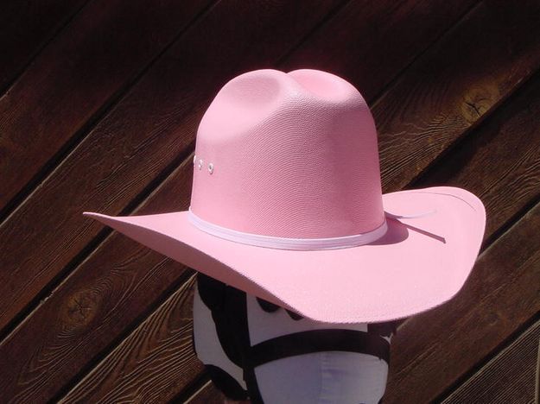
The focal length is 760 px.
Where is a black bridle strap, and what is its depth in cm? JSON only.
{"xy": [320, 344], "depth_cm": 66.9}
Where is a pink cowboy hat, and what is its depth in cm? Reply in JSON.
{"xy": [313, 207], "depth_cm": 68.8}
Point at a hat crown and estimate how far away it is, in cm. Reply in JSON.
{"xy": [289, 157], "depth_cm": 68.1}
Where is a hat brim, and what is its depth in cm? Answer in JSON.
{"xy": [340, 273], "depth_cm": 66.0}
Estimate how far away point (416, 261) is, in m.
0.698
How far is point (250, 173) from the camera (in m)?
0.687
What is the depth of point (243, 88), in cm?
72.6
